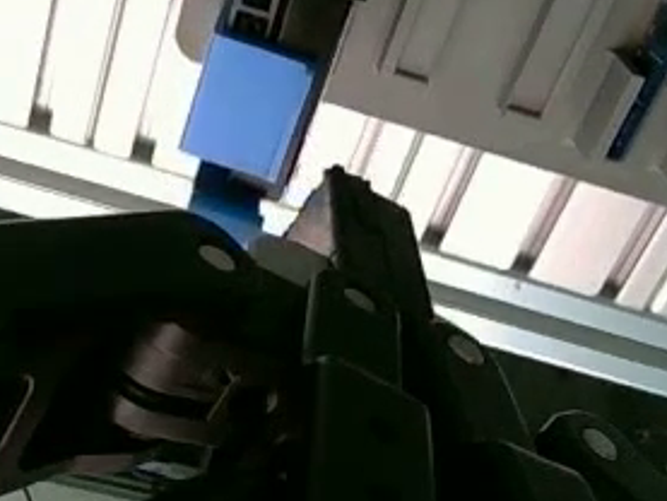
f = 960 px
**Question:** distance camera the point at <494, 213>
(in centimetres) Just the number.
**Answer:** 37.6

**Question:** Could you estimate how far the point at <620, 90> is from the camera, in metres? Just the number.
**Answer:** 0.327

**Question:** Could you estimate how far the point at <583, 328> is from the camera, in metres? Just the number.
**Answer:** 0.408

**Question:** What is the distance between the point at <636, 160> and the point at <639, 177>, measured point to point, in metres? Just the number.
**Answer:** 0.007

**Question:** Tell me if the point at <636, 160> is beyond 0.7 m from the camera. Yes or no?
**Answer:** no

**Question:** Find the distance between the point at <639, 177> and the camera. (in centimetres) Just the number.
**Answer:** 36.2

